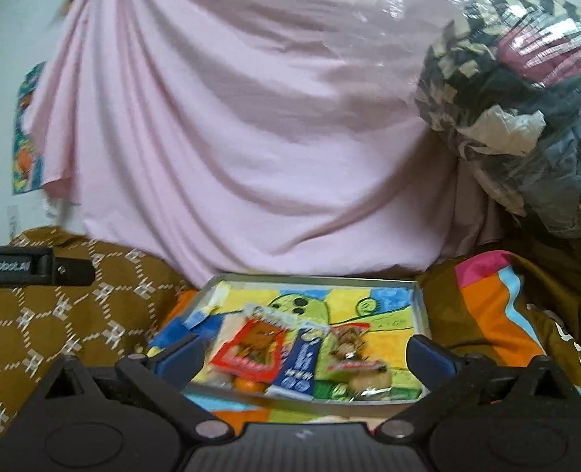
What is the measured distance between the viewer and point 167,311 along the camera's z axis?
46.8 cm

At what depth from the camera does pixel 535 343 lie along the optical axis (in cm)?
26.8

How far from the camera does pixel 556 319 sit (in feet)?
0.987

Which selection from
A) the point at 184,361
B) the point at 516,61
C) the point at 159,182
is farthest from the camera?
the point at 159,182

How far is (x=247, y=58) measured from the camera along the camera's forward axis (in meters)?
0.529

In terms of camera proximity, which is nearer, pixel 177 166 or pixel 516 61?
pixel 516 61

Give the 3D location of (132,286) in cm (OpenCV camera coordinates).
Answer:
(-24.3, 7.3, 43.7)

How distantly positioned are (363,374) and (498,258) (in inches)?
9.42

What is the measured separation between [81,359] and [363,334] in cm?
38.7

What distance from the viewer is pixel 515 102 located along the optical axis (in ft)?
0.877

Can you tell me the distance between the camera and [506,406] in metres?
0.051

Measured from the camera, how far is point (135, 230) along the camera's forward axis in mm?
550

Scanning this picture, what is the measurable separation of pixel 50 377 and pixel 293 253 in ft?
1.590

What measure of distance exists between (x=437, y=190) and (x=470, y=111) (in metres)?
0.251

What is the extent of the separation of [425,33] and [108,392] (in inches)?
24.84

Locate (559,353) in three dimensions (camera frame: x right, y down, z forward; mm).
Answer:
(318, 132, 253)

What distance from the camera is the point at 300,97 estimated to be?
52.4 centimetres

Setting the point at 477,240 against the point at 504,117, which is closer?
the point at 504,117

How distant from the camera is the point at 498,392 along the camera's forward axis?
0.067 metres

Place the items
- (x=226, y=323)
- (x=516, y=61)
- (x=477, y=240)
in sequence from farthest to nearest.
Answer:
(x=477, y=240) > (x=226, y=323) > (x=516, y=61)

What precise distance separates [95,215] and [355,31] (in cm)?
59.3

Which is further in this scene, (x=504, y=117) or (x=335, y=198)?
(x=335, y=198)

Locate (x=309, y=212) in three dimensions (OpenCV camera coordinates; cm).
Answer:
(3.3, -3.9, 53.8)
